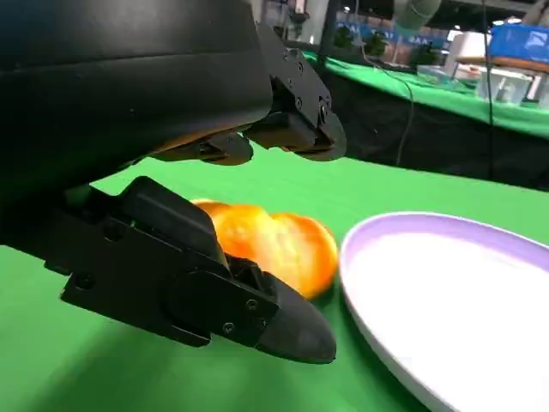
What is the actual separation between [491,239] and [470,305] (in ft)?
0.263

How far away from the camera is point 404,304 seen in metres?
0.200

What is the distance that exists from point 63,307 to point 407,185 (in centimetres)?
37.3

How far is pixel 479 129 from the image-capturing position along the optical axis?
2.556 ft

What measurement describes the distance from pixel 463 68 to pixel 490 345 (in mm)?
1284

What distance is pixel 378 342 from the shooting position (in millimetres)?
148

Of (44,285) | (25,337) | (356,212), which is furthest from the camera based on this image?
(356,212)

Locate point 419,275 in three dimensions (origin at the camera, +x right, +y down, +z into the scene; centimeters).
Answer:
(9.6, 4.7, 22.9)

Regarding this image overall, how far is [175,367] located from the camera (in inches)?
5.70

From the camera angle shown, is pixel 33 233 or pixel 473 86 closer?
pixel 33 233

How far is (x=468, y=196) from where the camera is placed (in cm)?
40.9

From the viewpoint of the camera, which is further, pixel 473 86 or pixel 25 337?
pixel 473 86

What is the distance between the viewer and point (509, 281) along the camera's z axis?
0.769 ft

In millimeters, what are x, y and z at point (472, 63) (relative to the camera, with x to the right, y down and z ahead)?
(566, -424, 980)

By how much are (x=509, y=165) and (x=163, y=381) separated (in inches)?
35.72

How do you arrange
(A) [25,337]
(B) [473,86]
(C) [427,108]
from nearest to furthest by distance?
(A) [25,337]
(C) [427,108]
(B) [473,86]

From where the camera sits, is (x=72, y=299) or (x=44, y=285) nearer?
(x=72, y=299)

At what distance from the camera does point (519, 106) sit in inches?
30.51

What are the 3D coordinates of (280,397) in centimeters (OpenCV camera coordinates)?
(0.1, 7.9, 13.9)

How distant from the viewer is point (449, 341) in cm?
17.8

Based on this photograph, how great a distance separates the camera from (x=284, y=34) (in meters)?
1.480

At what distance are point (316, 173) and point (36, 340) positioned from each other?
12.61 inches

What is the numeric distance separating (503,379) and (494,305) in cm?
6.4
